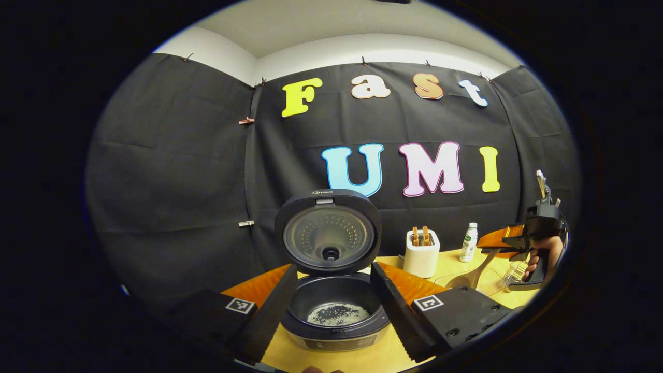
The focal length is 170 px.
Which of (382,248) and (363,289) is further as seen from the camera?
(382,248)

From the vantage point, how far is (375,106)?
2.750ft

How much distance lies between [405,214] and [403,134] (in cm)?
49.0

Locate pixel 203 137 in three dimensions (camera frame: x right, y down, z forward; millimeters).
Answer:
(-673, -303, 639)

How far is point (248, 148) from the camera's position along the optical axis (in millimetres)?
955

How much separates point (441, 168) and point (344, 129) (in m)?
0.588

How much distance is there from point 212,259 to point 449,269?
3.642 feet

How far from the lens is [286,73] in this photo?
96.8 cm

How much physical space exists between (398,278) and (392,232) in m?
0.793

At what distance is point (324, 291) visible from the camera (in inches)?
14.49

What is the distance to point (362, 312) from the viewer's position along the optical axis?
1.023 feet

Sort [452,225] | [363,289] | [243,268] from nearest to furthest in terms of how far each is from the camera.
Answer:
[363,289] < [452,225] < [243,268]

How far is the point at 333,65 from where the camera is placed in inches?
35.04

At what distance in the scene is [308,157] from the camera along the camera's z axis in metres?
0.923

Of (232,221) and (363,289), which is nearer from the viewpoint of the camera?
(363,289)

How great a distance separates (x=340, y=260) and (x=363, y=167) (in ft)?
1.987

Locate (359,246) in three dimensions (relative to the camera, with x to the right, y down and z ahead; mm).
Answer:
(70, 164, 378)

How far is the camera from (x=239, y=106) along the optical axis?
867mm

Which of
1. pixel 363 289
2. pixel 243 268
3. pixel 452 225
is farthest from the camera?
pixel 243 268

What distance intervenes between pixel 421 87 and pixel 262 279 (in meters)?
1.192

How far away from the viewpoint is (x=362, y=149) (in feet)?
2.822

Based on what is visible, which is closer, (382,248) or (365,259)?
(365,259)

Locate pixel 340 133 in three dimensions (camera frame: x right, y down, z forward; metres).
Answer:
(0.052, -0.349, 0.889)
